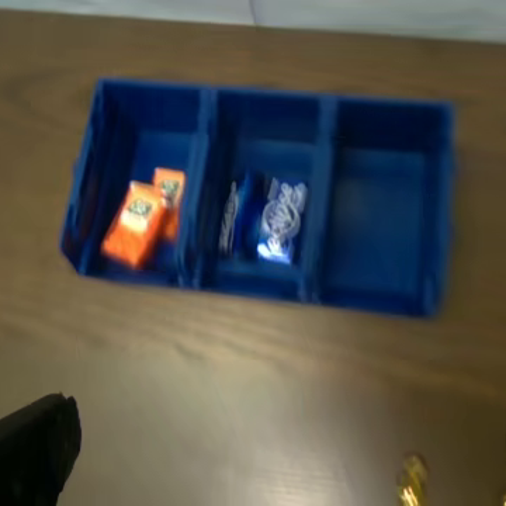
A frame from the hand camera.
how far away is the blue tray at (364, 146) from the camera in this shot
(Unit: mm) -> about 431 mm
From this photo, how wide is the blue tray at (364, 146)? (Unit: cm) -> about 16.8 cm
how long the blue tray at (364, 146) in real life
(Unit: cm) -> about 29.0 cm
